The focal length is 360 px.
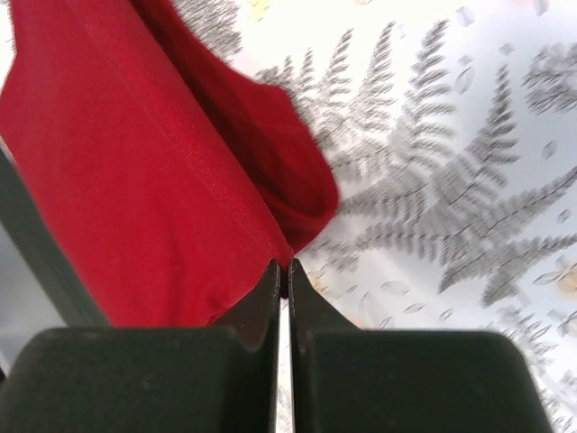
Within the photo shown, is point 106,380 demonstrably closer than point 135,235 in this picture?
Yes

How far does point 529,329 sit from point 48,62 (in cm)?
33.3

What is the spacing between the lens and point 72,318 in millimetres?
421

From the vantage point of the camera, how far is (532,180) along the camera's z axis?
0.133 meters

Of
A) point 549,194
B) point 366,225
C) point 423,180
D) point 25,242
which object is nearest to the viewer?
point 549,194

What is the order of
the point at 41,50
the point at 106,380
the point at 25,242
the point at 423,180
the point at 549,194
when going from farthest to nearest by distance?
the point at 25,242, the point at 41,50, the point at 423,180, the point at 549,194, the point at 106,380

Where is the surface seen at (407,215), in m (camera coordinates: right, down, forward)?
(0.055, -0.002, 0.164)

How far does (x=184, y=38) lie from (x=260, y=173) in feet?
0.283

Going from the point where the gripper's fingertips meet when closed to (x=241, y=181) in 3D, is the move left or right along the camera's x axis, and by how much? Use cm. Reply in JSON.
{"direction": "left", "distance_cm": 2.1}

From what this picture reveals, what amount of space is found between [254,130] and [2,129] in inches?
10.89

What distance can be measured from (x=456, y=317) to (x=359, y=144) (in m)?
0.094

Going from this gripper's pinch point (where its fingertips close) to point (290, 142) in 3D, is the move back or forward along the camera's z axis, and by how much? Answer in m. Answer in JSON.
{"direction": "forward", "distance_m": 0.031}

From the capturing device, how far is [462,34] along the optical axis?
131 millimetres

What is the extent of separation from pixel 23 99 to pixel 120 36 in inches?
6.51

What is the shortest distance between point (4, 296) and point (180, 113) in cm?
56.2

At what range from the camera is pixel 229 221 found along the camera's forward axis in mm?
210

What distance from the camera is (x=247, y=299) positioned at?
0.099 m

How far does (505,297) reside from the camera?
15.2 centimetres

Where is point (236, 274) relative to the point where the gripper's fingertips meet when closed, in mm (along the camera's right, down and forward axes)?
(-31, 14, 70)

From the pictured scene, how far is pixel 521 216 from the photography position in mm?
139

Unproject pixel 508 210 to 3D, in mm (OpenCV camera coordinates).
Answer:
(88, -4, 141)

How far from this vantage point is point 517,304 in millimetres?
150

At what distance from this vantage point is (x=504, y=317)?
0.155m

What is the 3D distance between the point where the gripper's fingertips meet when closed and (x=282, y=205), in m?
0.050

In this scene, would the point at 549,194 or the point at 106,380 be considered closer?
the point at 106,380

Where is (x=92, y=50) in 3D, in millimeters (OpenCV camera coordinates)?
(-128, -111, 229)
